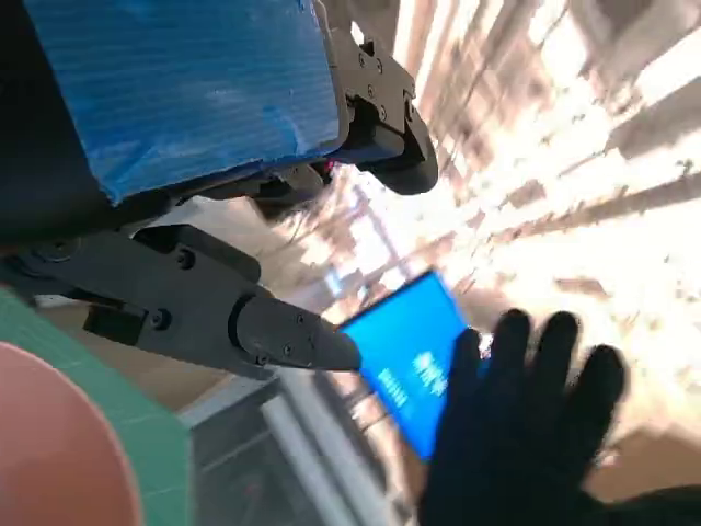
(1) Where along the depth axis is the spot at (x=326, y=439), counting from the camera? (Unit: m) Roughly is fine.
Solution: 1.07
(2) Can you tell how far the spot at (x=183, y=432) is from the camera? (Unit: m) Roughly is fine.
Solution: 0.54
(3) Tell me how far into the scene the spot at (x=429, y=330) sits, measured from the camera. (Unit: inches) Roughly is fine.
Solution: 44
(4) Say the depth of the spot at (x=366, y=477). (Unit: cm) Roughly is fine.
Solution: 109
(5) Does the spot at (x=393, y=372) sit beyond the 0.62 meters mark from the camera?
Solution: yes
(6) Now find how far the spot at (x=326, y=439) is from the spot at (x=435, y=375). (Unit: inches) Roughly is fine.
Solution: 13
